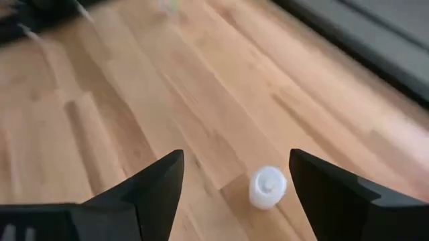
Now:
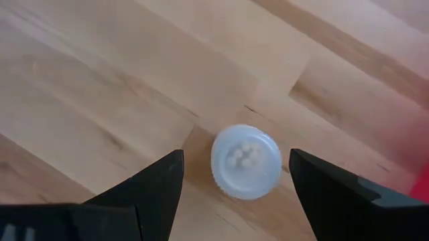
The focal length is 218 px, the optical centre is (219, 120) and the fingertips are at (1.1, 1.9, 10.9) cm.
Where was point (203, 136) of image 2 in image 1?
[246, 180]
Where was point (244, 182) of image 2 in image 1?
[267, 189]
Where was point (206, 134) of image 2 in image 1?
[247, 179]
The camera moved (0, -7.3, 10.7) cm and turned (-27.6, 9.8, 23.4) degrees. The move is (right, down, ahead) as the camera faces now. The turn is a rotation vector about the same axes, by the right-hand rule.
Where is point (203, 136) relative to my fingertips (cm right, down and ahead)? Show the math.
Match in image 1: (246, 180)
Lens distortion: small
Corrected for the turn = (246, 180) rotated by (27.6, -9.8, -23.4) degrees = (209, 68)
Shift in y = 68 - 136 = -68 px
Pixels from centre = 68 - 120 = -52 px
Depth = (focal length · move down - pixels from centre · move ahead) / shift = (218 · (-7.3) - (-52) · 10.7) / (-68) = (-1591.4 - (-556.4)) / (-68) = -1035 / (-68) = 15.2 cm
Right of the camera = (x - centre x) · depth / focal length = (203 - 219) · 15.2 / 218 = -1.1 cm
Down from the camera = (y - centre y) · depth / focal length = (136 - 120) · 15.2 / 218 = 1.1 cm
Offset = (right, down, depth) - fingertips = (-1.1, 1.1, 15.2) - (1.1, 1.9, 10.9) = (-2.2, -0.8, 4.3) cm
If I closed now, would that point be between the fingertips? no
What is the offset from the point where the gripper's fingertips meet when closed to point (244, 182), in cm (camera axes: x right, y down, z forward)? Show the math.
Match in image 1: (267, 189)
Lens distortion: small
Corrected for the turn = (267, 189) rotated by (27.6, -9.8, -23.4) degrees = (230, 67)
Shift in y = 67 - 182 = -115 px
Pixels from centre = 67 - 120 = -53 px
Depth = (focal length · move down - pixels from centre · move ahead) / shift = (218 · (-7.3) - (-53) · 10.7) / (-115) = (-1591.4 - (-567.1)) / (-115) = -1024.3 / (-115) = 8.9 cm
Right of the camera = (x - centre x) · depth / focal length = (244 - 219) · 8.9 / 218 = 1.0 cm
Down from the camera = (y - centre y) · depth / focal length = (182 - 120) · 8.9 / 218 = 2.5 cm
Offset = (right, down, depth) - fingertips = (1.0, 2.5, 8.9) - (1.1, 1.9, 10.9) = (-0.1, 0.6, -2.0) cm
If I closed now, would that point be between the fingertips? yes
